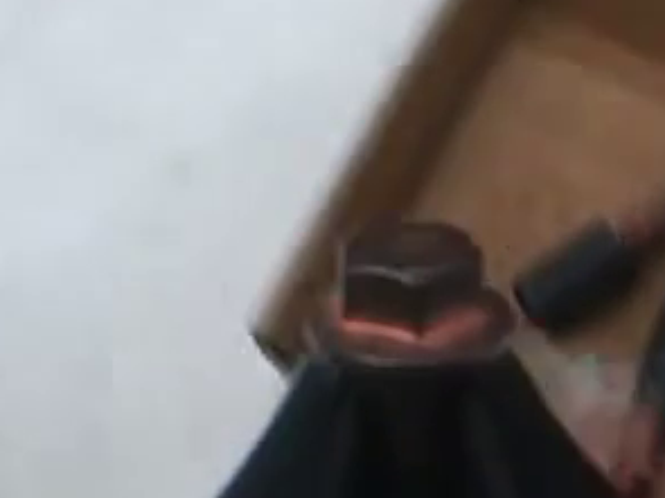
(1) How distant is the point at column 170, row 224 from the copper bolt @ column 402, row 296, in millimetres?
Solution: 263
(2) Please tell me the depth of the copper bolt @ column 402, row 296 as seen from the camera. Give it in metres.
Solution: 0.115
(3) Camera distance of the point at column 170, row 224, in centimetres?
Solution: 37.0
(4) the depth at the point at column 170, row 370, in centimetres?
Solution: 35.4
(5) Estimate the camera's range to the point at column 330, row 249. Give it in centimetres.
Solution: 32.0
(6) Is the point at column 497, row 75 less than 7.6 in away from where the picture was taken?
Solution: no
